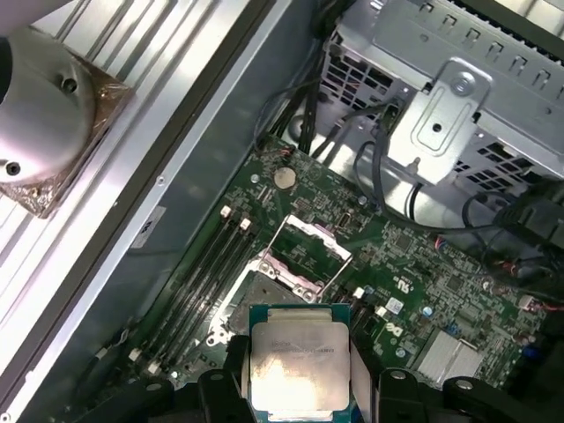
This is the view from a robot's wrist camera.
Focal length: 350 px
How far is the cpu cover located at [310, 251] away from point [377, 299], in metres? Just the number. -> 0.073
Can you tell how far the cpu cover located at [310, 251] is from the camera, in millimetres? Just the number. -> 318
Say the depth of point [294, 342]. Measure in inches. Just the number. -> 6.0
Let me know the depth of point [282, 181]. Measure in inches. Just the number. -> 12.5
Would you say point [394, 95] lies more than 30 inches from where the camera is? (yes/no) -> no
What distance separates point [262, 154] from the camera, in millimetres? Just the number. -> 319
